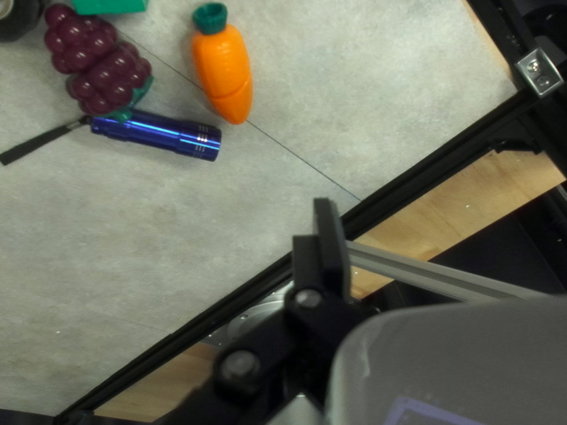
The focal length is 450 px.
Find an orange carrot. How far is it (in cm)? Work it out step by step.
Pixel: (224, 71)
Opposite edges: (195, 70), (248, 57)
Apparent size = sqrt((248 - 195)^2 + (70 - 57)^2) = 55 px
Actual size: about 3.4 cm
Depth = focal length * actual size / apparent size = 450 * 3.4 / 55 = 27.8 cm
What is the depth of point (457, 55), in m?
0.323
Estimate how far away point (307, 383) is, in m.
0.109
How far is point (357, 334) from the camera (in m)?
0.079
